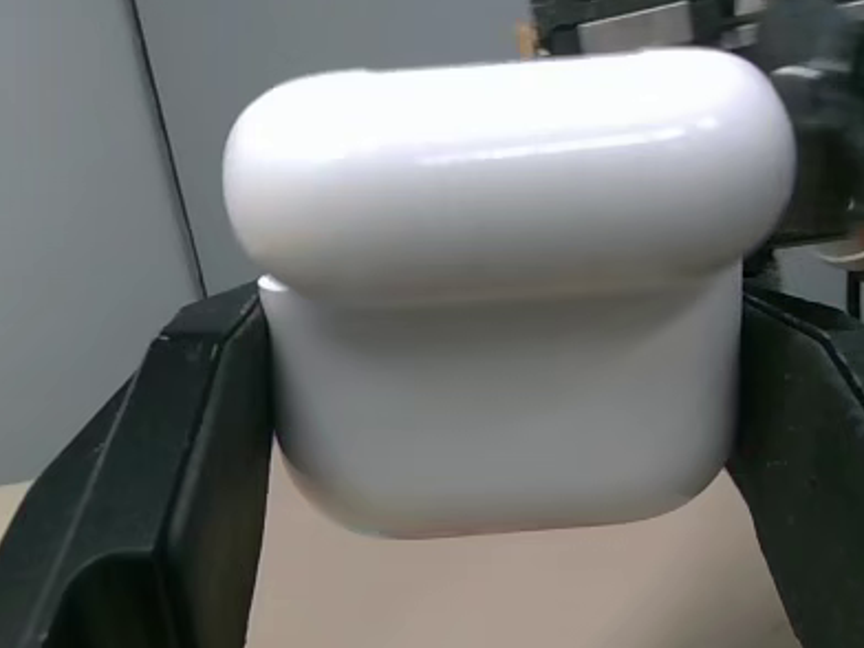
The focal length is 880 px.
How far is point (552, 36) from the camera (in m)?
0.182
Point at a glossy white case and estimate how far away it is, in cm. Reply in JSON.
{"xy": [499, 252], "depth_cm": 7.3}
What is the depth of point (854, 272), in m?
0.296
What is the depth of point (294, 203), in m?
0.072
